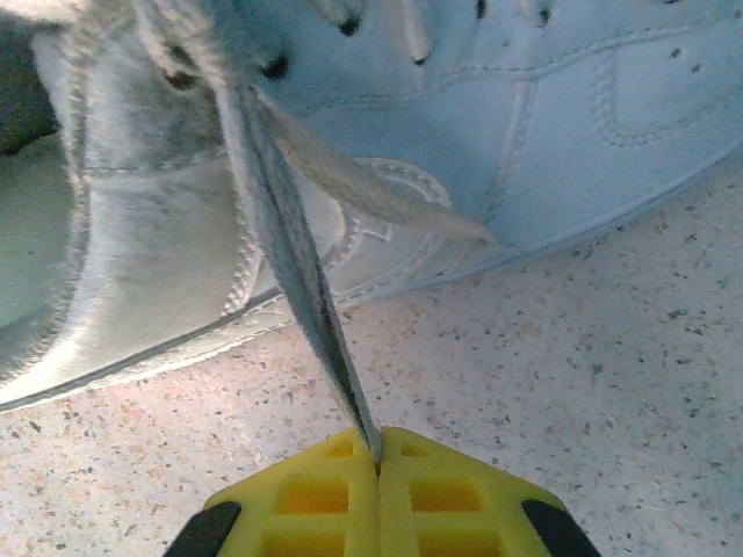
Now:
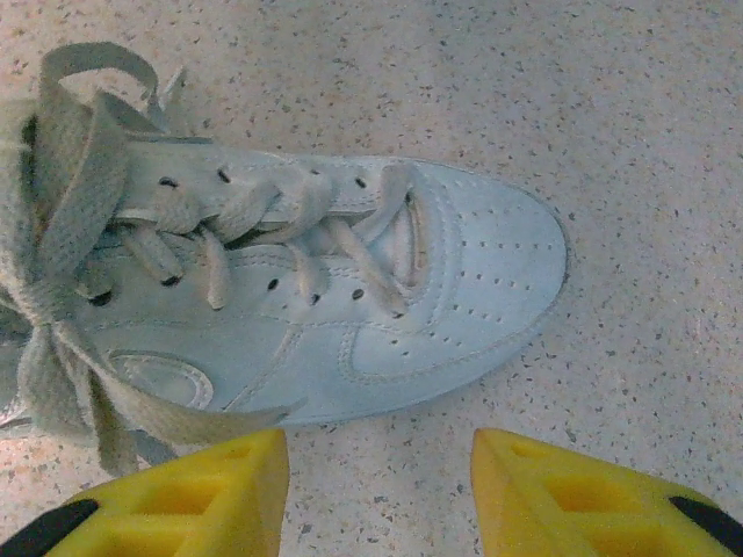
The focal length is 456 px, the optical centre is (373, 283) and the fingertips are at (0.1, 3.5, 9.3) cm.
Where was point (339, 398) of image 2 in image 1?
[609, 180]
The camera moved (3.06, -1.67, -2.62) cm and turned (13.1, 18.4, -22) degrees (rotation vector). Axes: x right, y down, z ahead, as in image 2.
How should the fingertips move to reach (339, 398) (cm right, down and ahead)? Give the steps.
Same point in image 1: (609, 180)
Lens distortion: small
Without the rotation = (609, 180) rotated by (-13.1, -18.4, 22) degrees = (446, 348)
Parallax in x = 446 - 339 = 107 px
Pixels from centre = 446 - 373 = 73 px
Depth = (focal length * move right - pixels from centre * move ahead) / parallax = (456 * 3.06 - 73 * (-2.62)) / 107 = (1395.36 - (-191.26)) / 107 = 1586.62 / 107 = 14.8 cm
Right of the camera = (x - centre x) * depth / focal length = (339 - 373) * 14.8 / 456 = -1.1 cm
Down from the camera = (y - centre y) * depth / focal length = (398 - 283) * 14.8 / 456 = 3.7 cm
From the fingertips = (right, down, depth) - fingertips = (-1.1, 3.7, 14.8) - (0.1, 3.5, 9.3) = (-1.2, 0.2, 5.5) cm
Between the fingers? no
